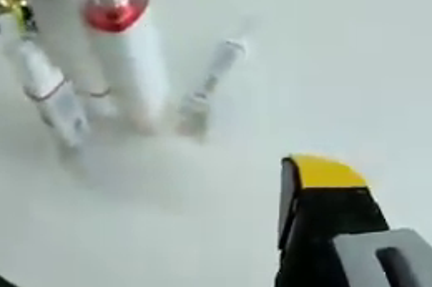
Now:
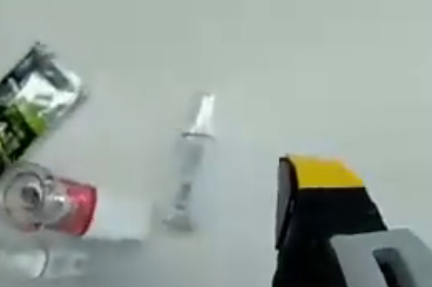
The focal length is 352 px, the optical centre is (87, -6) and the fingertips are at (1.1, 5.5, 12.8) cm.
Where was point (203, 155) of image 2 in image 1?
[235, 59]
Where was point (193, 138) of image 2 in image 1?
[230, 46]
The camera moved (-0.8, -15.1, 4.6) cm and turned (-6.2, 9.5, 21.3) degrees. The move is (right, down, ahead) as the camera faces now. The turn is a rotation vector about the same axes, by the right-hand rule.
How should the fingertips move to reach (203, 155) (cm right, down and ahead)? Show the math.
In image 1: (235, 59)
Lens distortion: too large to triangulate
Estimated depth: about 28.4 cm
Right of the camera: about 10.5 cm
Down from the camera: about 14.7 cm
From the fingertips = (right, down, depth) - fingertips = (10.5, 14.7, 28.4) - (1.1, 5.5, 12.8) = (9.4, 9.2, 15.6) cm
Between the fingers? no
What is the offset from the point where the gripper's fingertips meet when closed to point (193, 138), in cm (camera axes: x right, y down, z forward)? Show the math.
In image 1: (230, 46)
Lens distortion: too large to triangulate
Estimated depth: about 27.1 cm
Right of the camera: about 9.0 cm
Down from the camera: about 12.3 cm
From the fingertips = (right, down, depth) - fingertips = (9.0, 12.3, 27.1) - (1.1, 5.5, 12.8) = (7.9, 6.8, 14.3) cm
Between the fingers? no
